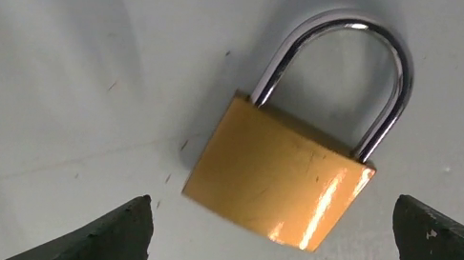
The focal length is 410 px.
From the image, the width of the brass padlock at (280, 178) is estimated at 6 cm.
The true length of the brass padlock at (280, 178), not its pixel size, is 10 cm.
